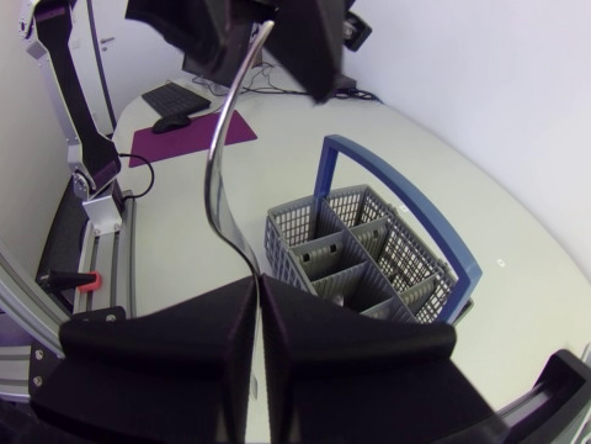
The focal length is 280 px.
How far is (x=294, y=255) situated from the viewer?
0.947ft

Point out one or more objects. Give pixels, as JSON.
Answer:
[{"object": "basket", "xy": [372, 252]}, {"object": "fork", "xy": [214, 185]}]

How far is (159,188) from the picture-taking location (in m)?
0.552

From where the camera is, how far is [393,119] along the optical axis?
2.913 feet

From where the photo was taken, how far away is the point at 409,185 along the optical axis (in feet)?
0.686

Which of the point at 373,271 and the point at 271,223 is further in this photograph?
the point at 271,223

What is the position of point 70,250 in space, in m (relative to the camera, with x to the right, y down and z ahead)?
(-1.280, 0.188, 1.226)

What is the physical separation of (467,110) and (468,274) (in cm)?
73.9

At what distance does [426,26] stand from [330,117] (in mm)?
464

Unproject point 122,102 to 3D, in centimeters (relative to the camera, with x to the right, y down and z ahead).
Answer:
(-167.1, -116.5, 218.0)

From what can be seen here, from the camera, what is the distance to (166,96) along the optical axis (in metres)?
0.976

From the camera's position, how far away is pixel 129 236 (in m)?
0.409

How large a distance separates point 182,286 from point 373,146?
0.589m

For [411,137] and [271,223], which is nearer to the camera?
[271,223]

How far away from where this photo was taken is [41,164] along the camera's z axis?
4.227ft

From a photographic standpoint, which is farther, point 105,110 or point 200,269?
point 105,110

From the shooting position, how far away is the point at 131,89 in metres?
2.119

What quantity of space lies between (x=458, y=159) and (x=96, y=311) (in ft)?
2.935
